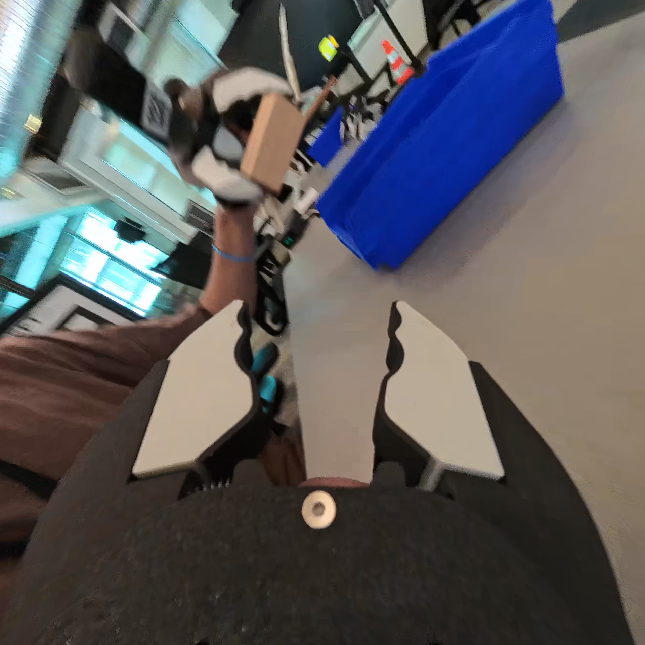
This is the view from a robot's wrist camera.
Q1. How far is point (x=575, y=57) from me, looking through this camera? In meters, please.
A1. approx. 0.329 m

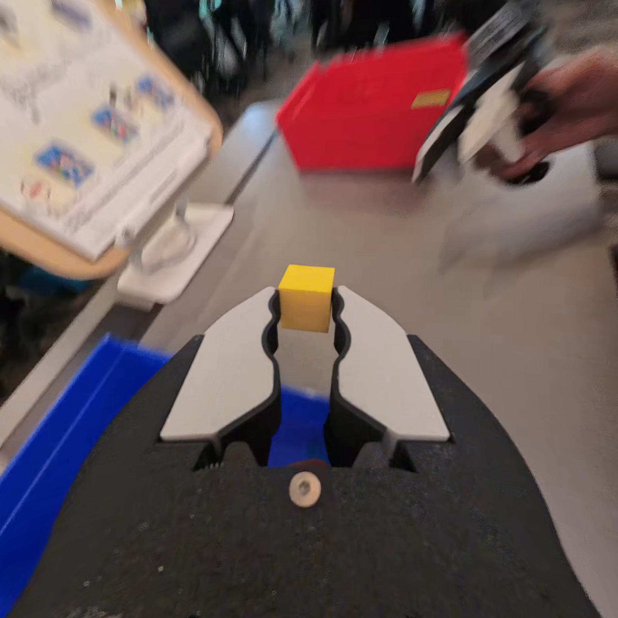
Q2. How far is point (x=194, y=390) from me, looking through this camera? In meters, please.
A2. approx. 0.073 m

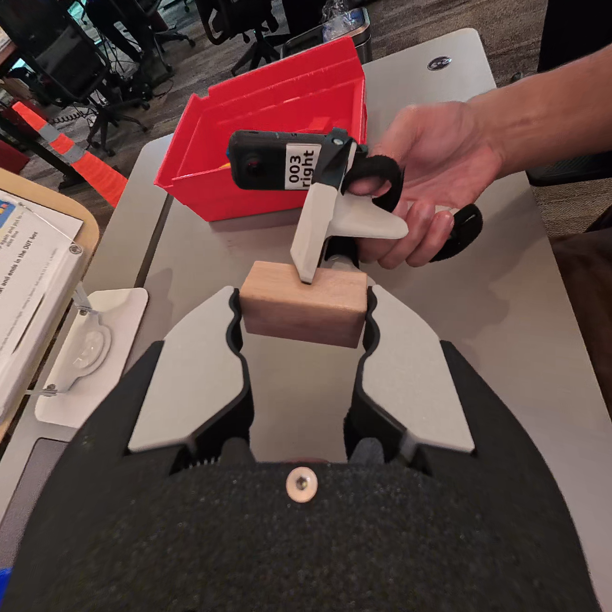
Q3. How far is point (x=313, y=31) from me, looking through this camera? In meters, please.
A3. approx. 1.254 m

